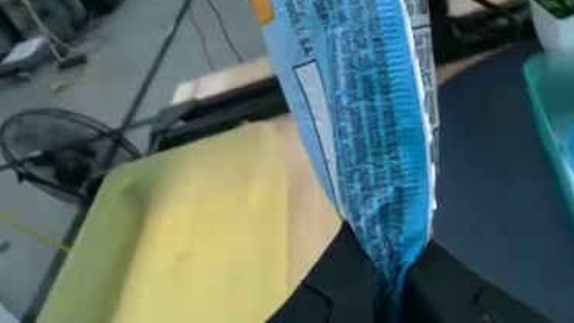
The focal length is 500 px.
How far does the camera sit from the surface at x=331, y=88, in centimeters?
8.9
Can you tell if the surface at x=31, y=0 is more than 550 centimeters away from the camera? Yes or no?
No.
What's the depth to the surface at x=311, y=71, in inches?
3.7
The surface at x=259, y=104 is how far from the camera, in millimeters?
641
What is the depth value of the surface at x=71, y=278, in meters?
0.441
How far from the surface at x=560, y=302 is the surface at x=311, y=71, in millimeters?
306
